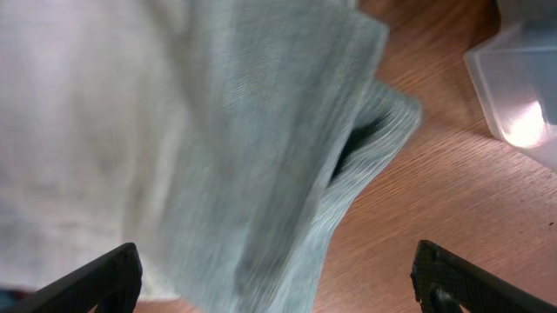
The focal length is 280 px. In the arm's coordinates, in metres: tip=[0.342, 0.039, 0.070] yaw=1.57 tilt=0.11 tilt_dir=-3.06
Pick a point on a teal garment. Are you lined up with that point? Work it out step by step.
Teal garment: at (204, 126)
Where the gripper would land: (278, 207)
Gap right in the picture ≈ -0.033 m
Gap up in the picture ≈ 0.035 m
Picture right, in the arm's axes = (cos(yaw), sin(yaw)) = (cos(1.57), sin(1.57)) = (0.001, 1.000)
Picture up, in the arm's axes = (-sin(yaw), cos(yaw)) = (-1.000, 0.001)
Move = gap right × picture right + gap up × picture up = -0.033 × (0.001, 1.000) + 0.035 × (-1.000, 0.001) = (-0.035, -0.033) m
Target = tip + move = (0.342, 0.039) + (-0.035, -0.033) = (0.307, 0.006) m
Length of the move = √((-0.035)² + (-0.033)²) = 0.048 m
Lined up (within 0.02 m)? 0.048 ≥ 0.02, so no
